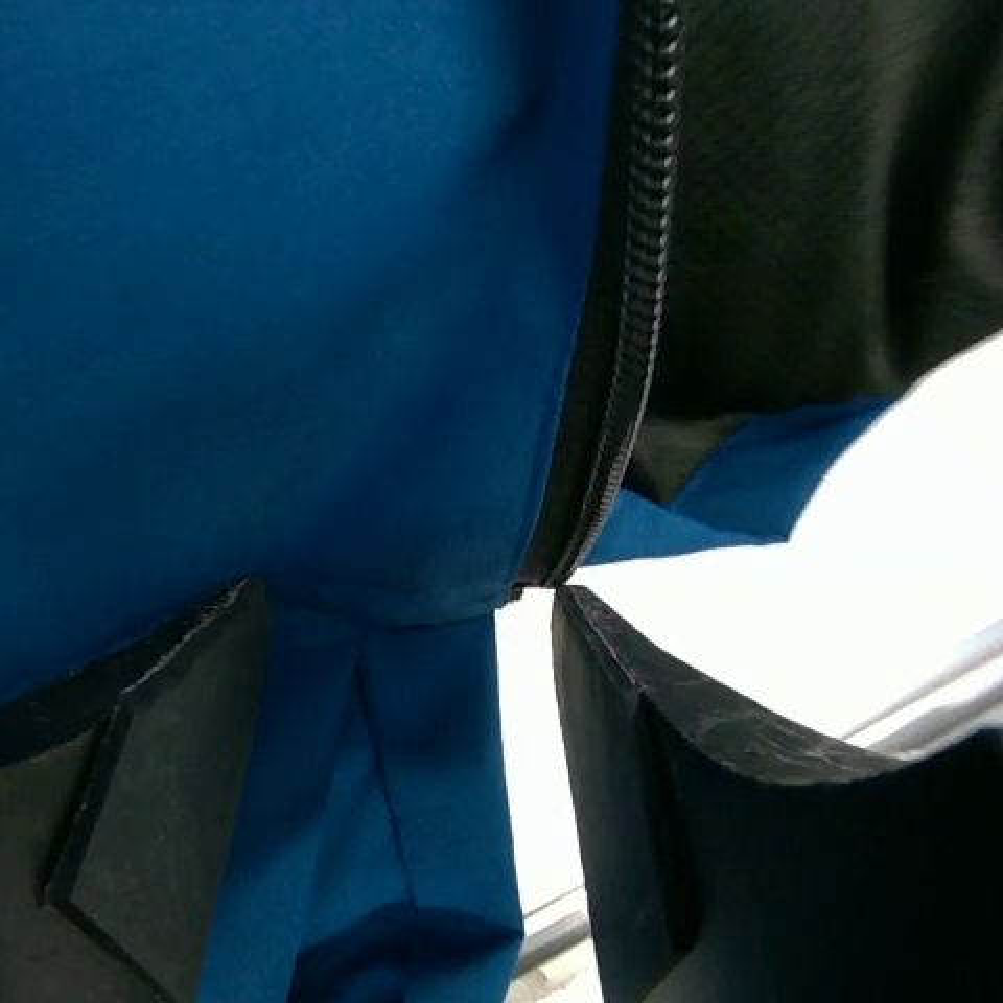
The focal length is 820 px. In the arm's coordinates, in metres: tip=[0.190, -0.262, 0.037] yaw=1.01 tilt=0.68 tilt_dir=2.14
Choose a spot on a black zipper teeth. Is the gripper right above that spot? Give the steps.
Black zipper teeth: at (657, 197)
Going straight down, the gripper lands at: (406, 601)
Offset right in the image ≈ 0.020 m
Offset up in the image ≈ 0.067 m
Image right, in the arm's axes = (cos(yaw), sin(yaw)) = (cos(1.01), sin(1.01)) = (0.532, 0.847)
Image up, in the arm's axes = (-sin(yaw), cos(yaw)) = (-0.847, 0.532)
Move = offset right × image right + offset up × image up = 0.020 × (0.532, 0.847) + 0.067 × (-0.847, 0.532) = (-0.046, 0.053) m
Goal = tip + move = (0.190, -0.262) + (-0.046, 0.053) = (0.144, -0.209) m
Distance to move = √((-0.046)² + 0.053²) = 0.070 m
Lined up (within 0.02 m)? 0.070 ≥ 0.02, so no
